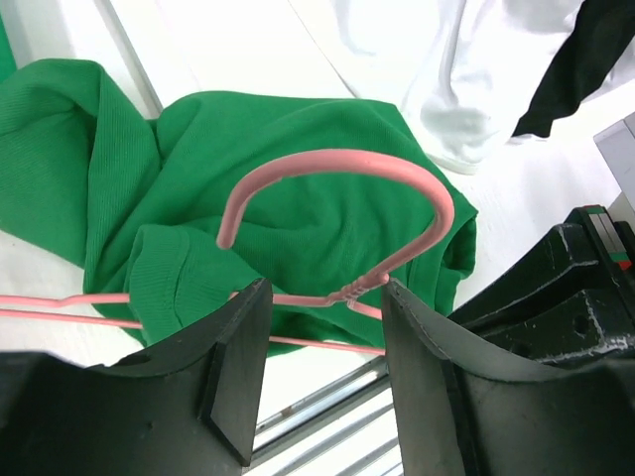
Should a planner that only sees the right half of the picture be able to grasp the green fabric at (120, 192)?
no
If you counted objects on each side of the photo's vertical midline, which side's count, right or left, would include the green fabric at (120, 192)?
left
